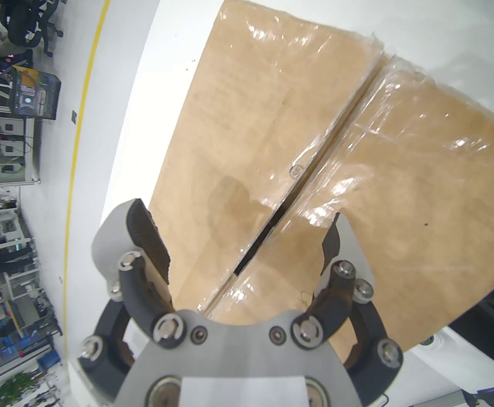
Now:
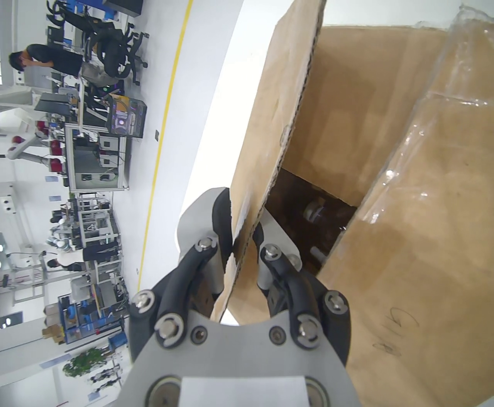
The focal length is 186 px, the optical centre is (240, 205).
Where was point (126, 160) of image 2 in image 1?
[34, 147]
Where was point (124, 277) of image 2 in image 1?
[44, 289]
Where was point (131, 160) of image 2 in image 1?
[41, 147]
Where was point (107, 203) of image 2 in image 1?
[13, 201]
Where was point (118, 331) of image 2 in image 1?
[47, 350]
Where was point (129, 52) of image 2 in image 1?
[40, 17]
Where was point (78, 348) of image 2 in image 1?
[2, 375]
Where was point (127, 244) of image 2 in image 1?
[44, 250]
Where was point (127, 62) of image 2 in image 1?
[38, 29]
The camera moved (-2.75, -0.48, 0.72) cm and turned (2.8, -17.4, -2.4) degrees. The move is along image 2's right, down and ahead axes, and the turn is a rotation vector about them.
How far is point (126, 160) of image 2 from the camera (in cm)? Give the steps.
Match in image 1: (34, 147)
Lens distortion: too large to triangulate
Depth by eye ≈ 338.2 cm
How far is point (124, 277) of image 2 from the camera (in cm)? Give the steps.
Match in image 1: (44, 289)
Lens distortion: too large to triangulate
Depth by eye ≈ 455.5 cm
